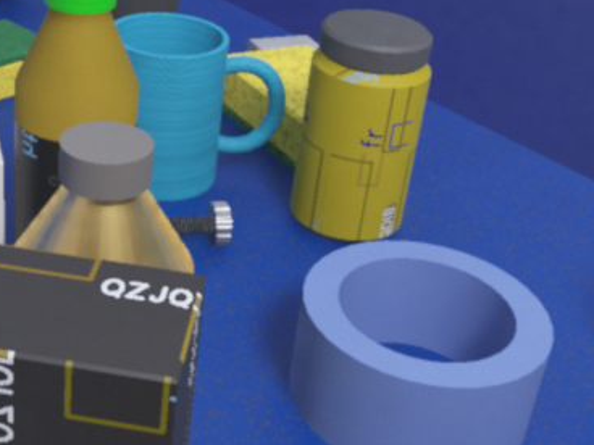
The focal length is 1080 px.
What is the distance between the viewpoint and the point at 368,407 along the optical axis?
0.437 metres

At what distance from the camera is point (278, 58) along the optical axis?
2.366 ft

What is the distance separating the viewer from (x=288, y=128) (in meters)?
0.657

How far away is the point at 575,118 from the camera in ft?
7.955

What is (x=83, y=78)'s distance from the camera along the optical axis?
0.442 m

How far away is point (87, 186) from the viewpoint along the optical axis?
1.086ft

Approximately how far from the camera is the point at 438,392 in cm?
42.6

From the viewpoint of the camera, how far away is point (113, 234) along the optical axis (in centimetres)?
33.7

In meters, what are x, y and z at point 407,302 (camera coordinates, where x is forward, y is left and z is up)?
(0.514, -0.051, -0.037)

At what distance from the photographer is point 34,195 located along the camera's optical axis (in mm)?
467
